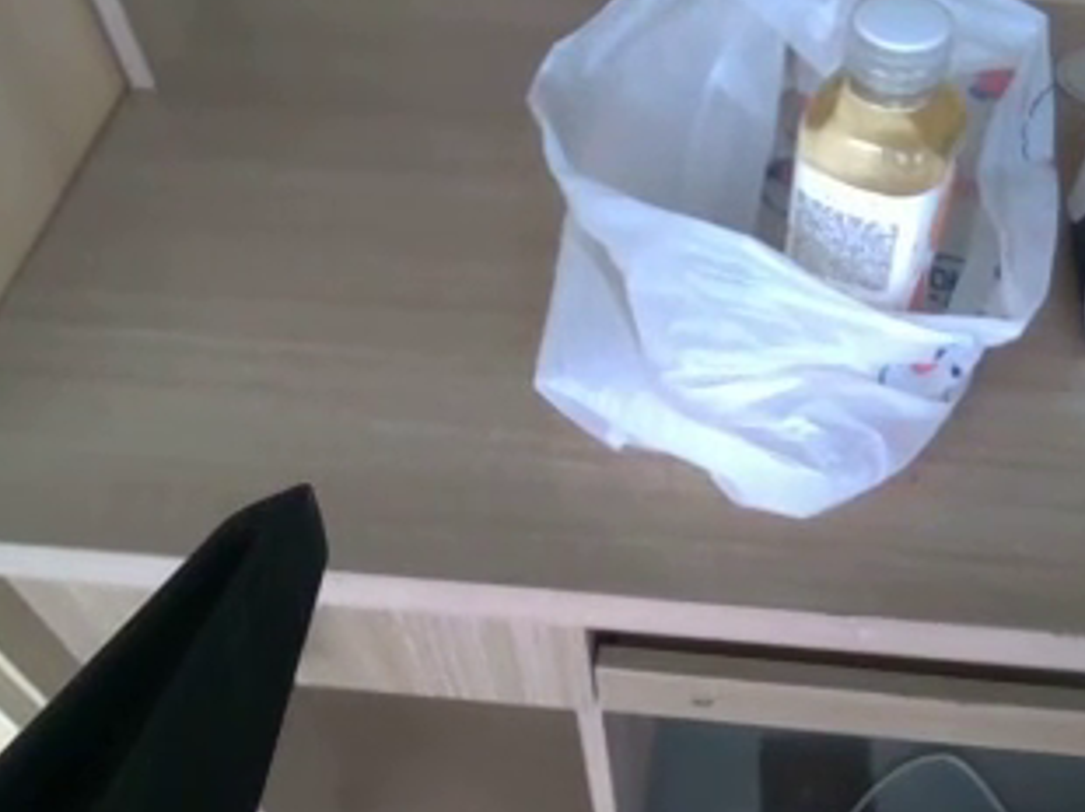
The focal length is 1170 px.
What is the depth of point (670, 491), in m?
0.51
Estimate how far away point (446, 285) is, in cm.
58.7
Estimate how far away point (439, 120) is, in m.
0.66
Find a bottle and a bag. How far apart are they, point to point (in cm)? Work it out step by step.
Bottle: pixel (887, 113), depth ≈ 43.0 cm
Bag: pixel (715, 358), depth ≈ 46.5 cm
Offset across the image ≈ 10.5 cm
Depth offset = 46.5 - 43.0 = 3.5 cm
Straight-line distance = √(offset across the image² + depth offset²) = √(10.5² + 3.5²) = 11.1 cm
